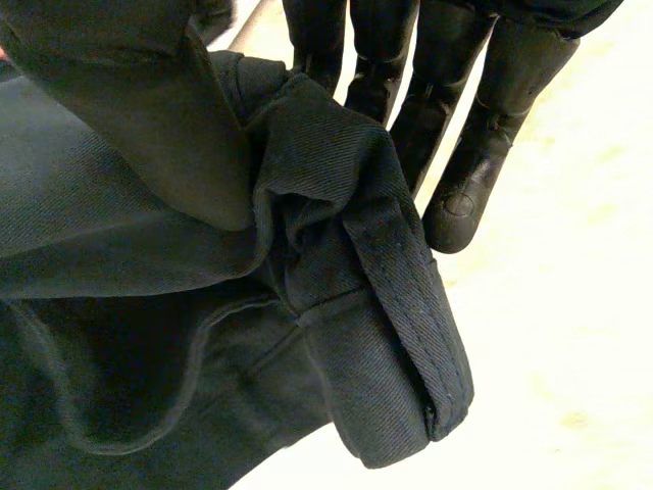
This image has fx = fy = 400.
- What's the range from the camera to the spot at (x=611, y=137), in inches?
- 22.5 inches.
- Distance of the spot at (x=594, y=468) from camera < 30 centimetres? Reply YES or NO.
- NO.
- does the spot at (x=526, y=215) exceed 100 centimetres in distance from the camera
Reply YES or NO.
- NO.
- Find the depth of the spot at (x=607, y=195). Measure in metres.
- 0.572 metres.
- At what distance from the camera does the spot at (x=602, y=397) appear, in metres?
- 0.564 metres.
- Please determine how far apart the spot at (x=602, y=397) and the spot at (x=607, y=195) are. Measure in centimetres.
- 28.8 centimetres.
